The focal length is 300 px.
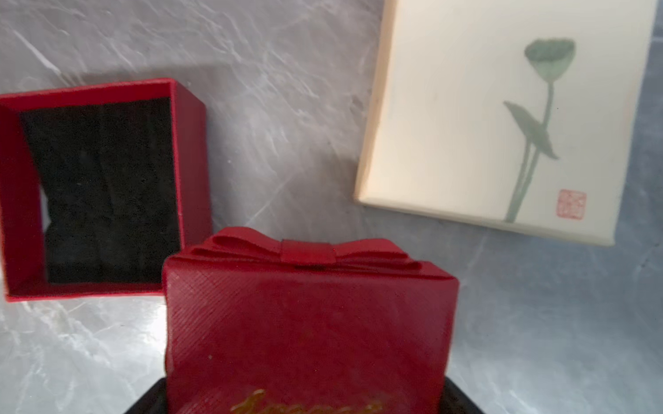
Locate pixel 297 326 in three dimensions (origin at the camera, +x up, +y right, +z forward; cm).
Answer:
(-3.1, -1.0, 8.2)

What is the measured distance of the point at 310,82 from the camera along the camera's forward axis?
0.482 ft

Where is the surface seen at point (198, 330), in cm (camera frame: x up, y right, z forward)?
(-3.3, -3.8, 7.9)

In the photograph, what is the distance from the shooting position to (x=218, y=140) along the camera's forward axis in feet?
0.479

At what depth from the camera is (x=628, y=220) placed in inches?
5.91

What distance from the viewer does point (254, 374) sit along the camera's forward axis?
0.081 m

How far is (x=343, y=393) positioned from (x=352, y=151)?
9.8cm

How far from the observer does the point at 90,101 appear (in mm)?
124

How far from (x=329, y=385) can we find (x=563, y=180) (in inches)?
3.97

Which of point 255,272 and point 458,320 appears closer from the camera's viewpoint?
point 255,272

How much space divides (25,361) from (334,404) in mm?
179

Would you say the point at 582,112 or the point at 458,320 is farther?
the point at 458,320

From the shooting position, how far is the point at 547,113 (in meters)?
0.111

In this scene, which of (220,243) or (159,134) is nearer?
(220,243)

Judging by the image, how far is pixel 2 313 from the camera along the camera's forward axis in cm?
14.2

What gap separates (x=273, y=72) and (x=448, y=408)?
0.472ft

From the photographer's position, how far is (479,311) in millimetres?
148
